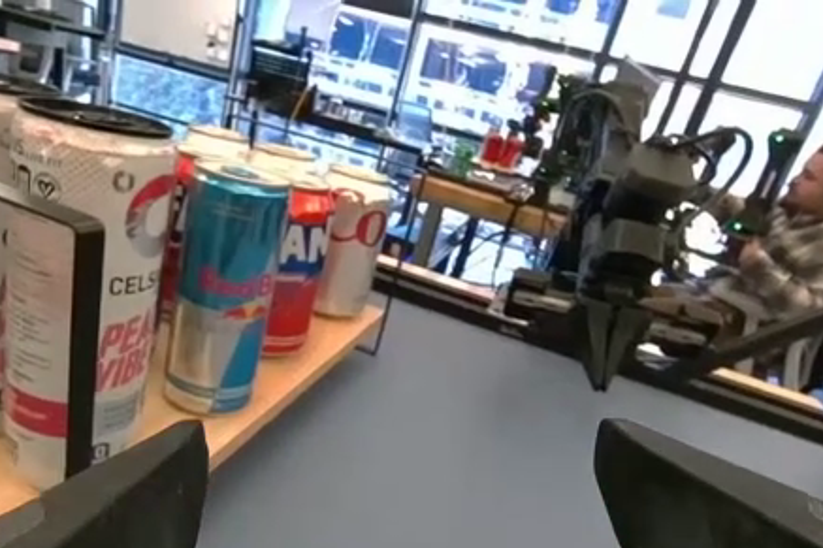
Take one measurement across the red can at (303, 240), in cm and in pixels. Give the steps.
Actual size: about 12.4 cm
Endpoints: (284, 354), (315, 178)
Size in pixels = sqrt((315 - 284)^2 + (354 - 178)^2) = 179 px
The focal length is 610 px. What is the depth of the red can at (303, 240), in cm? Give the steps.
Distance from the camera = focal length * actual size / size in pixels = 610 * 12.4 / 179 = 42.3 cm
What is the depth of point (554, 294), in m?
0.59
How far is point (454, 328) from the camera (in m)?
0.79
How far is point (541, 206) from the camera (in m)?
2.28
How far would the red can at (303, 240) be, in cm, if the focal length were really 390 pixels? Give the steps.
Distance from the camera = focal length * actual size / size in pixels = 390 * 12.4 / 179 = 27.0 cm
